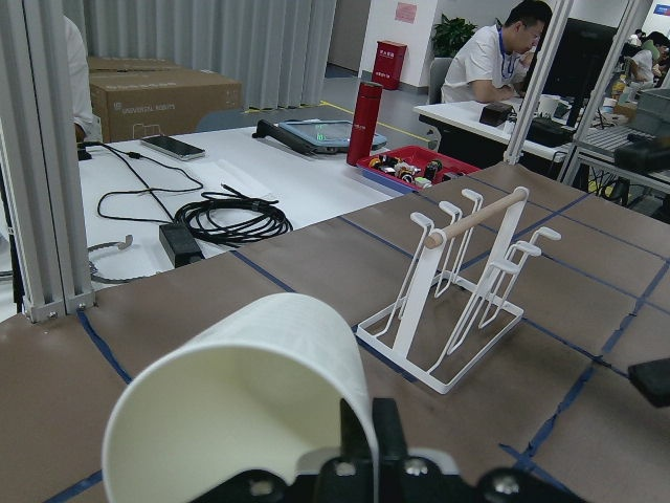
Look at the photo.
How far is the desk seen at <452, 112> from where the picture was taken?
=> 2.135m
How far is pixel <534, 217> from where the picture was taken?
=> 1.061m
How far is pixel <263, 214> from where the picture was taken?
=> 1.015m
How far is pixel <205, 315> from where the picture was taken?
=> 0.594m
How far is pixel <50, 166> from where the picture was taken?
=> 0.461m
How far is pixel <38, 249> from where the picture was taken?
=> 0.487m
